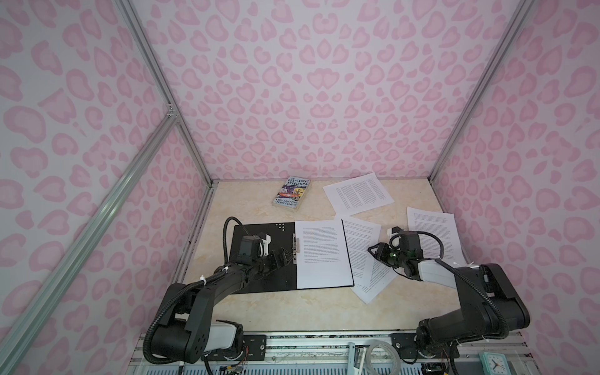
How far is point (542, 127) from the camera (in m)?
0.695
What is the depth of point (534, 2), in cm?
68.7
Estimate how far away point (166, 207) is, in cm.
93.3
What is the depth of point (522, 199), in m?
0.765
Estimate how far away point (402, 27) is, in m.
0.775
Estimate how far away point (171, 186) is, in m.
0.961
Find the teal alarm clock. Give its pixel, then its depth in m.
(492, 363), 0.698 m
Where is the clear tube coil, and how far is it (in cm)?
(370, 370), 71.0 cm
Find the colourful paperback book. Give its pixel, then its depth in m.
(290, 195), 1.133 m
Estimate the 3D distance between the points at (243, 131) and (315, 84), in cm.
38.0
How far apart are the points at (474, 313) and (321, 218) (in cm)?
69.2
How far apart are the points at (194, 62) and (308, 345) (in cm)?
105.1
